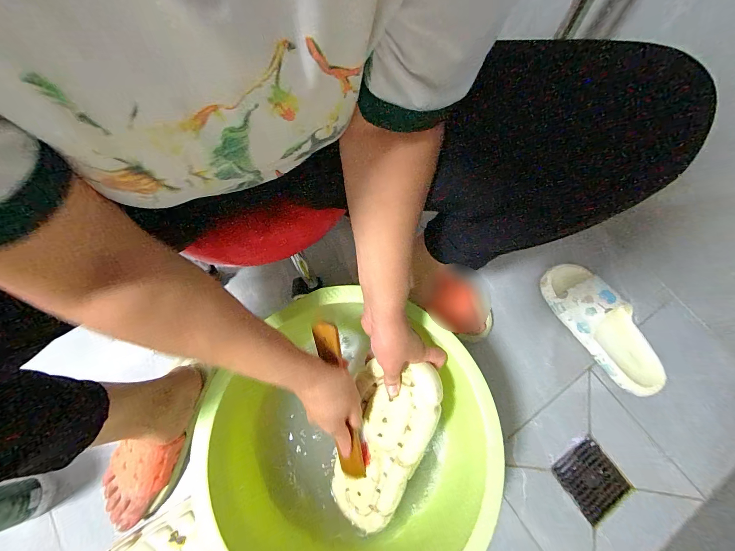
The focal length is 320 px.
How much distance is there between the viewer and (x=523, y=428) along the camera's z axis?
0.56m

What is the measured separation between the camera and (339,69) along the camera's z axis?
0.18 meters

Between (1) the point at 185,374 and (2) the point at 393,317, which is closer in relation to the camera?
(2) the point at 393,317

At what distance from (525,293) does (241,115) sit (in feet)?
2.04

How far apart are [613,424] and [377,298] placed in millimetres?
536

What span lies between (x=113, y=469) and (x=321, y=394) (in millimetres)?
386

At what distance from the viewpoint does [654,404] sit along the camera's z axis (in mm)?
658

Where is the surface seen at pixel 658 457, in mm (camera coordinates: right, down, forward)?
(504, 315, 547)

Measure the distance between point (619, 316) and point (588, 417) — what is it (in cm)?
19.2

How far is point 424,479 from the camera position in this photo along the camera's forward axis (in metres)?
0.49

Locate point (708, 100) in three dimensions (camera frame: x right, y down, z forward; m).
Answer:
(0.236, -0.121, 0.218)

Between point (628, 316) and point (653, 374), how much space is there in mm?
106

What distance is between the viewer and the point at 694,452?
2.009ft

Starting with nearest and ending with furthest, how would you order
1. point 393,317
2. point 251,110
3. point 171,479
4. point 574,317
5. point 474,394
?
point 251,110, point 393,317, point 474,394, point 171,479, point 574,317

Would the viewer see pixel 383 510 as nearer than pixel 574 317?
Yes

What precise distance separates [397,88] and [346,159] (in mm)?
107

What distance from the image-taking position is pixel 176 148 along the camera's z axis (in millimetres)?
181

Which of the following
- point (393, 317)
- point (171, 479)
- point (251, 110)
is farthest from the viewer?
point (171, 479)

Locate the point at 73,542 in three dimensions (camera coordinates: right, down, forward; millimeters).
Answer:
(-440, 401, 472)

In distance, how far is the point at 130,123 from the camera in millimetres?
158

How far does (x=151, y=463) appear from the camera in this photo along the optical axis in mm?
469

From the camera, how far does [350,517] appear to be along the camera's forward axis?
46.9 centimetres

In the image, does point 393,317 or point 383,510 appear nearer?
point 393,317
